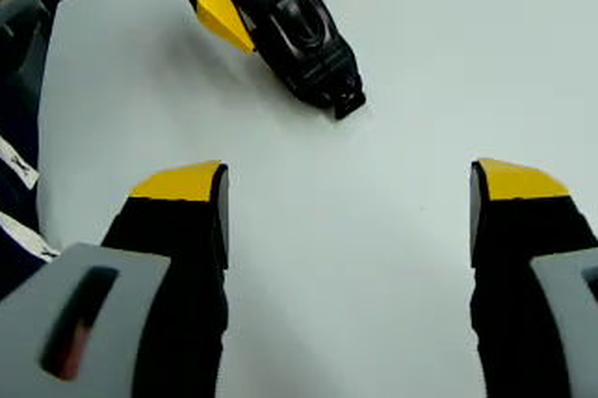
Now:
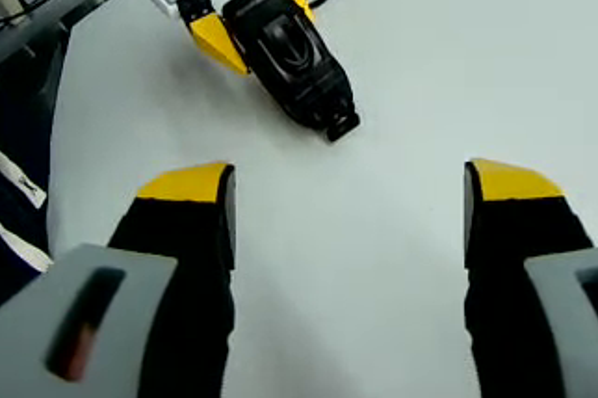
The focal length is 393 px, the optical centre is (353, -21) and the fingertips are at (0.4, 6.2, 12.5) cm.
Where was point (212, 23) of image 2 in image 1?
out of view
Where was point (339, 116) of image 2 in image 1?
[346, 94]
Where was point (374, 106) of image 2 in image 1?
[378, 88]
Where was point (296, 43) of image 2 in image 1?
[309, 20]
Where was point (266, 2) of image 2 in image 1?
out of view
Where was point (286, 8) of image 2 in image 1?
out of view
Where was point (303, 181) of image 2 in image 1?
[307, 161]
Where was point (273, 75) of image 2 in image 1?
[283, 52]
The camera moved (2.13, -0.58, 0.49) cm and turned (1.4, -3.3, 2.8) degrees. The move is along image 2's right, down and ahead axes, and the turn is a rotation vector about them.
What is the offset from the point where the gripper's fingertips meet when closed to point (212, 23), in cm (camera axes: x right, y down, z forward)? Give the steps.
In image 1: out of view, so can't triangulate
Estimated depth ~ 25.4 cm
Right of the camera ~ -9.5 cm
Down from the camera ~ 3.0 cm
Offset = (right, down, depth) - fingertips = (-9.5, 3.0, 25.4) - (0.4, 6.2, 12.5) = (-9.9, -3.2, 12.9) cm
If I closed now, would that point be between the fingertips? no
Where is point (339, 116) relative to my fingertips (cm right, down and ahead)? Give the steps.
In image 1: (346, 94)
Lens distortion: small
Without the rotation = (346, 94) rotated by (-1.4, 3.3, -2.8) degrees = (375, 104)
Parallax in x = 375 - 339 = 36 px
Pixels from centre = 375 - 353 = 22 px
Depth = (focal length * move right - pixels from centre * move ahead) / parallax = (393 * 2.13 - 22 * 0.49) / 36 = (837.09 - 10.78) / 36 = 826.31 / 36 = 23.0 cm
Right of the camera ~ -0.8 cm
Down from the camera ~ 8.3 cm
Offset = (right, down, depth) - fingertips = (-0.8, 8.3, 23.0) - (0.4, 6.2, 12.5) = (-1.2, 2.1, 10.5) cm
If I closed now, would that point be between the fingertips? no
